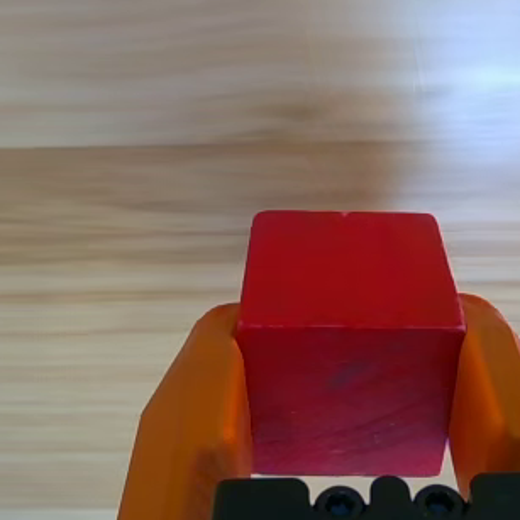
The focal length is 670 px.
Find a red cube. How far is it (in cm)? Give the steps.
Position in the image: (348, 365)
Edge pixels: (236, 342), (463, 345)
Size in pixels = √((463 - 236)² + (345 - 342)²) = 227 px
Physical size ≈ 4.0 cm
Distance = focal length · physical size / size in pixels = 670 · 4.0 / 227 = 11.8 cm
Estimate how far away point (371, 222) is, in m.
0.138
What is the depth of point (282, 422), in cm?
12.8
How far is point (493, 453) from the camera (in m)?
0.100
